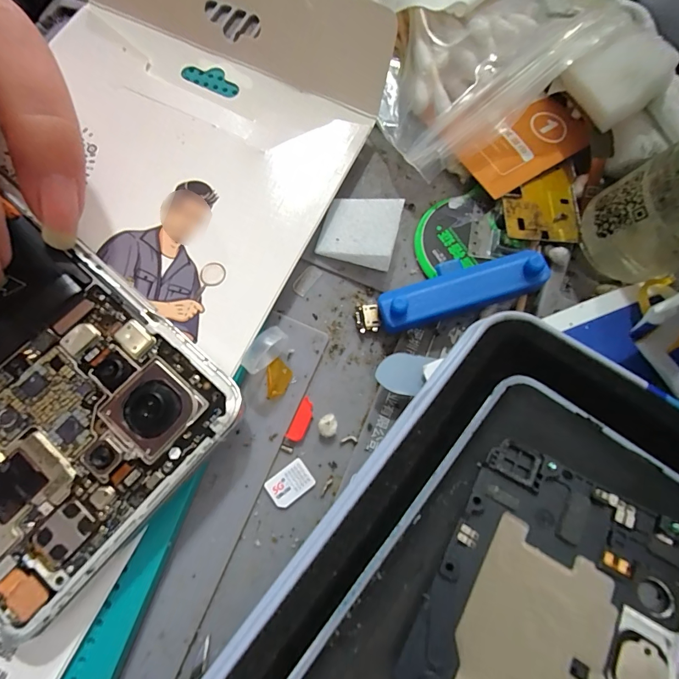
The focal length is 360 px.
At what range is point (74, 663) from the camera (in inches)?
3.40

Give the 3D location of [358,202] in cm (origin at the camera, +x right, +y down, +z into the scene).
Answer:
(0.6, -4.5, 12.0)

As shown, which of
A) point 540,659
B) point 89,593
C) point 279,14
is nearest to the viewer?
point 540,659

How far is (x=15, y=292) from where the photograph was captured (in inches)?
3.93

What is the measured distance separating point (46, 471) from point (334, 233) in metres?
0.10

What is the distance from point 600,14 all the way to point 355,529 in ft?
0.57

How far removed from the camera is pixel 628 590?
71 mm

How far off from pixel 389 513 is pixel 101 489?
0.07 metres

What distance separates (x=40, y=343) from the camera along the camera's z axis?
97 millimetres

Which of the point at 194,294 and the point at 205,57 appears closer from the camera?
the point at 194,294

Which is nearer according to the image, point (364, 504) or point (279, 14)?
point (364, 504)

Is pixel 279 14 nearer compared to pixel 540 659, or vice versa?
pixel 540 659

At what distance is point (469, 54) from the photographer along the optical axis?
0.393 ft

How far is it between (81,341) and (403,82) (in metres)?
0.13

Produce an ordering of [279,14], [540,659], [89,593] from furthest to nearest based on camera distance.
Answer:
[279,14], [89,593], [540,659]

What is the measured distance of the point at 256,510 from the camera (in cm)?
10.1

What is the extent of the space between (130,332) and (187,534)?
0.06 m

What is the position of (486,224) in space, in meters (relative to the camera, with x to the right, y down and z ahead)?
(0.049, -0.038, 0.121)

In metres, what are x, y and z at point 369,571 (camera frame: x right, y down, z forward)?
(0.006, 0.048, 0.075)

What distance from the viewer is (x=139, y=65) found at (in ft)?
0.42

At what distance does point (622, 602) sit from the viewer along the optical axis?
7.0cm

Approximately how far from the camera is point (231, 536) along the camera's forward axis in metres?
0.10

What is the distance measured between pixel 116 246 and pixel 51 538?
0.08 meters
